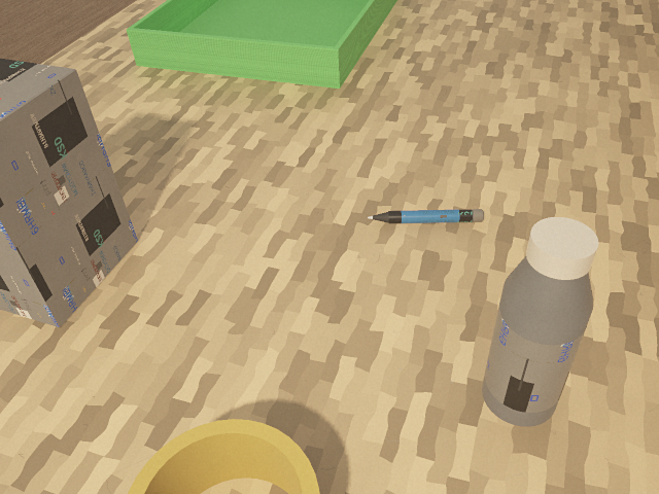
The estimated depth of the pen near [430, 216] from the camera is 478 millimetres.
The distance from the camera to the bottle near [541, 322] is 287 millimetres.
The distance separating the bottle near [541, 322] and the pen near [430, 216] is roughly 201 millimetres.
